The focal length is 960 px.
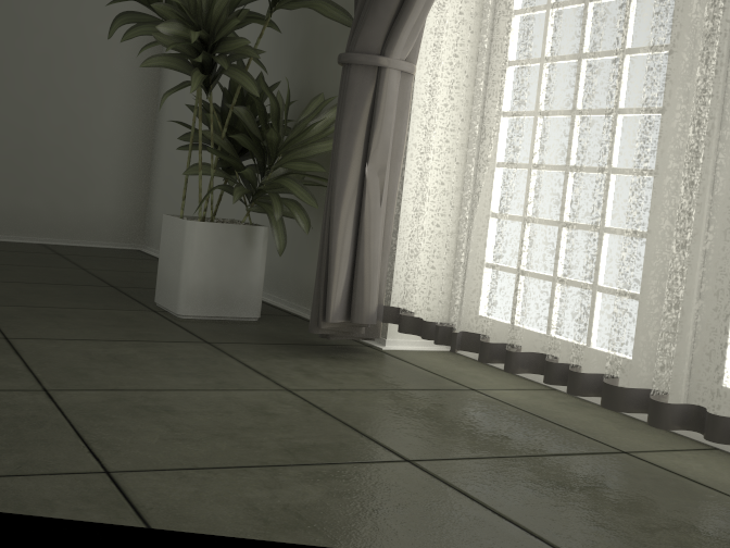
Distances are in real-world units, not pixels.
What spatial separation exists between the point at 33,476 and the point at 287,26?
293 centimetres

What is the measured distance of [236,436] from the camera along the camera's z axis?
2.00 meters

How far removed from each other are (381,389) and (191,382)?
52 cm

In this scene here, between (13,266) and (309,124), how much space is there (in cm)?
173

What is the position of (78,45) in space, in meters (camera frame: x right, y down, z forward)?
(-1.70, -1.36, 5.53)

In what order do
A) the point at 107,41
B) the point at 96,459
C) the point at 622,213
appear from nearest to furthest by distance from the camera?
the point at 96,459 < the point at 622,213 < the point at 107,41

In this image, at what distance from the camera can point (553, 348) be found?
245cm

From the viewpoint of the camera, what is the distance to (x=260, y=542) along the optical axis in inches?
67.5

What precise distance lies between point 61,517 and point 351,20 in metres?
2.17

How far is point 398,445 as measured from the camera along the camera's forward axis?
2086 mm

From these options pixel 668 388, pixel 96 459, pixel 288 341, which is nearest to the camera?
pixel 96 459

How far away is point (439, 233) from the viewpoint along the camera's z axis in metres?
2.92

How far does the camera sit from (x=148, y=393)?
2273 millimetres

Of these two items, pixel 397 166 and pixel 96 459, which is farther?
pixel 397 166

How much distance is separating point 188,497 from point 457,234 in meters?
1.45

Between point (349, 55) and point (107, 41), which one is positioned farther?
point (107, 41)

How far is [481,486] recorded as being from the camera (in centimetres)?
187

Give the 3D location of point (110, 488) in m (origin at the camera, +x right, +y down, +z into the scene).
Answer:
(-0.42, 0.36, 1.59)

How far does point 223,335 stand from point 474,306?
34.8 inches

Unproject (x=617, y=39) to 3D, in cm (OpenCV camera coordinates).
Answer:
(59, -55, 227)

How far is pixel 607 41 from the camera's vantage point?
236 cm

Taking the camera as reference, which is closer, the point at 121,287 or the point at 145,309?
the point at 145,309

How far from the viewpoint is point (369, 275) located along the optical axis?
298 centimetres
